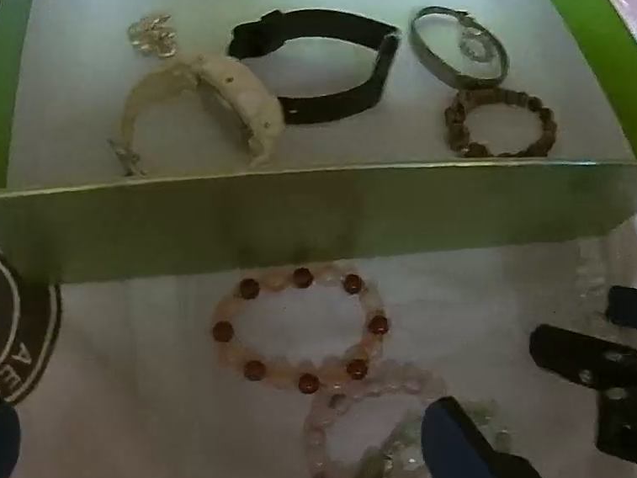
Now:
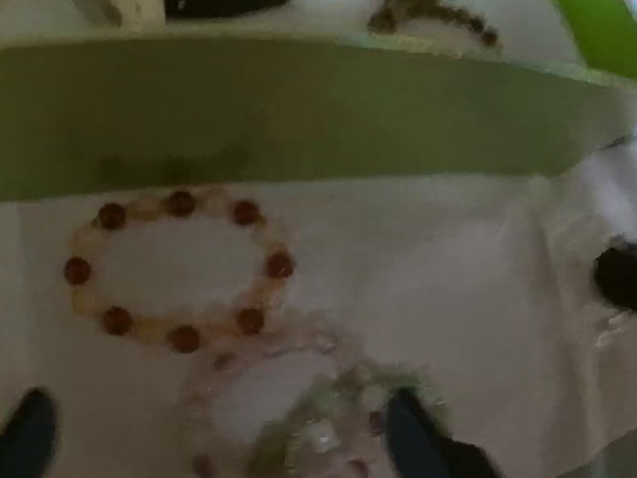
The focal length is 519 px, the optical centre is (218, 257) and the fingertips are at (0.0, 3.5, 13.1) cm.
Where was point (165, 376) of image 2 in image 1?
[292, 412]
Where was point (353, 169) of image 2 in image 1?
[436, 245]
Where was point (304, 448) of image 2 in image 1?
[397, 467]
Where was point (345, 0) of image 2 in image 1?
[423, 89]
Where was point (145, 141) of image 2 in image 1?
[281, 235]
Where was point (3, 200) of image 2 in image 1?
[158, 275]
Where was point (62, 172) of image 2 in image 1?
[208, 256]
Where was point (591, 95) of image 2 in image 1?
[631, 171]
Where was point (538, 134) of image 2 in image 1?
[586, 206]
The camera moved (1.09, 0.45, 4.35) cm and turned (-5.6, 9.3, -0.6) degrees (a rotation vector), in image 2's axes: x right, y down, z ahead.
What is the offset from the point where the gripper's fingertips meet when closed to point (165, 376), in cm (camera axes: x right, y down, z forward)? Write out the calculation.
Same point in image 1: (292, 412)
Lens distortion: too large to triangulate
Estimated depth ≈ 14.0 cm
Right of the camera = (x - centre x) * depth / focal length = (165 - 218) * 14.0 / 519 = -1.4 cm
Down from the camera = (y - centre y) * depth / focal length = (376 - 257) * 14.0 / 519 = 3.2 cm
From the fingertips = (right, down, depth) - fingertips = (-1.4, 3.2, 14.0) - (0.0, 3.5, 13.1) = (-1.4, -0.3, 0.9) cm
If I closed now, would that point be between the fingertips? maybe
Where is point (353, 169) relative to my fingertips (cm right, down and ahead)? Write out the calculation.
Same point in image 1: (436, 245)
Lens distortion: significant, but it mostly cancels in the depth
Corrected for the turn = (436, 245) rotated by (5.6, -9.3, 0.6) degrees = (344, 198)
Parallax in y = 198 - 169 = 29 px
Pixels from centre = 198 - 257 = -59 px
Depth = (focal length * move down - pixels from centre * move ahead) / parallax = (519 * 0.45 - (-59) * 4.35) / 29 = (233.55 - (-256.65)) / 29 = 490.2 / 29 = 16.9 cm
Right of the camera ≈ 4.5 cm
Down from the camera ≈ -3.0 cm
From the fingertips = (right, down, depth) - fingertips = (4.5, -3.0, 16.9) - (0.0, 3.5, 13.1) = (4.5, -6.5, 3.8) cm
If I closed now, would that point be between the fingertips? no
